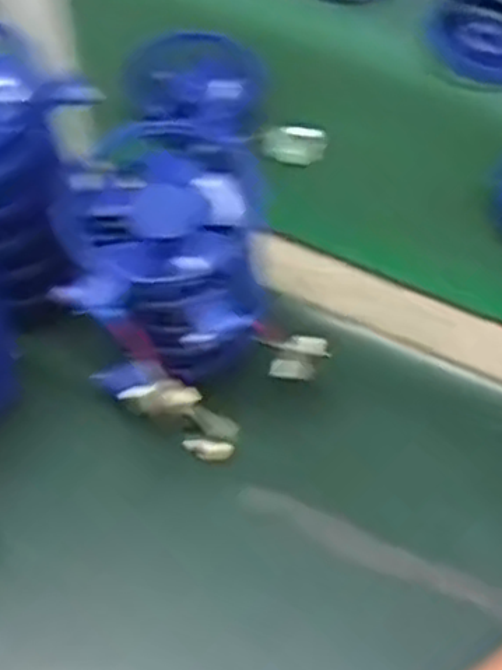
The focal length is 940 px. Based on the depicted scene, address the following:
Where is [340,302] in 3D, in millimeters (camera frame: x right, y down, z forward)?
(53, -19, 551)

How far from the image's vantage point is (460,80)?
0.663 m

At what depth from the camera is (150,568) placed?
18.73 inches

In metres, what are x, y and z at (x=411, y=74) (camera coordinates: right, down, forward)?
(0.117, -0.188, 0.668)

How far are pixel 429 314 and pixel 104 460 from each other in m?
0.204

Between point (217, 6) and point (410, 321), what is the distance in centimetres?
30.8

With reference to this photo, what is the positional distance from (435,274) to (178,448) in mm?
191

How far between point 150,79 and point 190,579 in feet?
1.098

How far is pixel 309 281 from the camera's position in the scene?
560mm

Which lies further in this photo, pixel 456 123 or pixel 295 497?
pixel 456 123

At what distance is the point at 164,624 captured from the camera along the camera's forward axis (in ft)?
1.526

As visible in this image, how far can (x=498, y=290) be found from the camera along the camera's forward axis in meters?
0.558

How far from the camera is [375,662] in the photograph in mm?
459

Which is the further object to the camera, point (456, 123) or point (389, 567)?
point (456, 123)

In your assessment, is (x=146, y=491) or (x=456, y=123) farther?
(x=456, y=123)

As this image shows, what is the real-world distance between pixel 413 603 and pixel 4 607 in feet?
0.657

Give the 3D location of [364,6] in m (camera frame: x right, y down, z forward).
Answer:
(0.087, -0.251, 0.705)

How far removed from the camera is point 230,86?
0.640 meters

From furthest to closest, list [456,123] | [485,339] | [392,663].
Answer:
[456,123]
[485,339]
[392,663]

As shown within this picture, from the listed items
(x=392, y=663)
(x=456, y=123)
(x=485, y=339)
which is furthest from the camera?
(x=456, y=123)

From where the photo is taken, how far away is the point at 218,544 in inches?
18.99

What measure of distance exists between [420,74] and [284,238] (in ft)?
0.606

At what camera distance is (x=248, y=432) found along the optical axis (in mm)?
498
